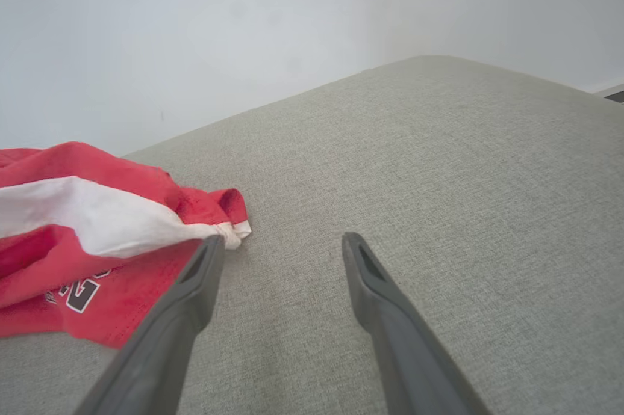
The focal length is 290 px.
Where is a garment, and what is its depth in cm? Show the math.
Position in the image: (56, 231)
Endpoints: (78, 336), (79, 143)
Span in pixels = √((79 - 78)² + (336 - 143)²) = 193 px
Actual span ≈ 12.0 cm
Depth = focal length · actual span / span in pixels = 290 · 12.0 / 193 = 18.0 cm
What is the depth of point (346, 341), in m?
0.148
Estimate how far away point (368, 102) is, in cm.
32.5
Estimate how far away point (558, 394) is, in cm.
11.5
